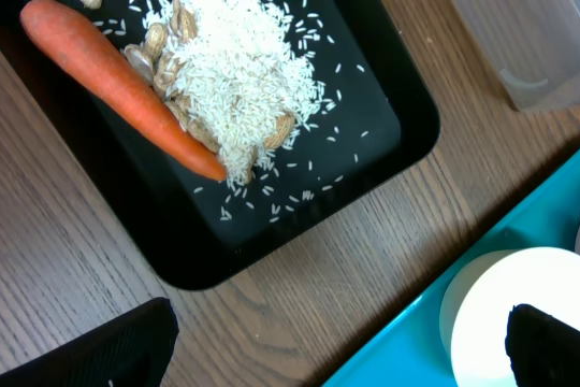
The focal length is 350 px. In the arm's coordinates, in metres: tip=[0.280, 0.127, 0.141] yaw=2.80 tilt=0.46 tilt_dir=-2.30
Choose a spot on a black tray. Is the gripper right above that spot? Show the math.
Black tray: at (197, 247)
Going straight down, the gripper lands at: (303, 235)
Offset right in the picture ≈ -0.069 m
Offset up in the picture ≈ -0.006 m
Picture right, in the arm's axes = (cos(yaw), sin(yaw)) = (cos(2.80), sin(2.80)) = (-0.942, 0.335)
Picture up, in the arm's axes = (-sin(yaw), cos(yaw)) = (-0.335, -0.942)
Move = offset right · picture right + offset up · picture up = -0.069 · (-0.942, 0.335) + (-0.006) · (-0.335, -0.942) = (0.067, -0.017) m
Target = tip + move = (0.280, 0.127) + (0.067, -0.017) = (0.347, 0.110) m
Length of the move = √(0.067² + (-0.017)²) = 0.069 m
Lined up (within 0.02 m)? 0.069 ≥ 0.02, so no
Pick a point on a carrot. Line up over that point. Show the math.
Carrot: at (63, 33)
Going straight down, the gripper lands at: (303, 235)
Offset right in the picture ≈ -0.128 m
Offset up in the picture ≈ 0.114 m
Picture right, in the arm's axes = (cos(yaw), sin(yaw)) = (cos(2.80), sin(2.80)) = (-0.942, 0.335)
Picture up, in the arm's axes = (-sin(yaw), cos(yaw)) = (-0.335, -0.942)
Move = offset right · picture right + offset up · picture up = -0.128 · (-0.942, 0.335) + 0.114 · (-0.335, -0.942) = (0.082, -0.150) m
Target = tip + move = (0.280, 0.127) + (0.082, -0.150) = (0.362, -0.023) m
Length of the move = √(0.082² + (-0.150)²) = 0.171 m
Already lined up (within 0.02 m)? 0.171 ≥ 0.02, so no
